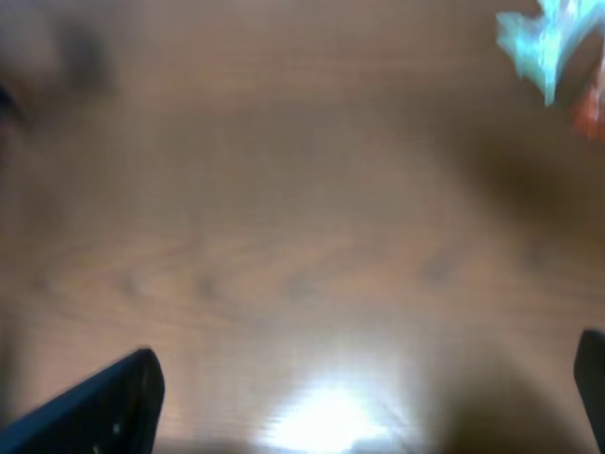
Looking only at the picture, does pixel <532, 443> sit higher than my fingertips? No.
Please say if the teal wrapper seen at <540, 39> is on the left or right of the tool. Right.
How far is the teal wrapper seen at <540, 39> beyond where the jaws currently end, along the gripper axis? 361 mm.
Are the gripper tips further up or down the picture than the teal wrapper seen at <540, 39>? Down.
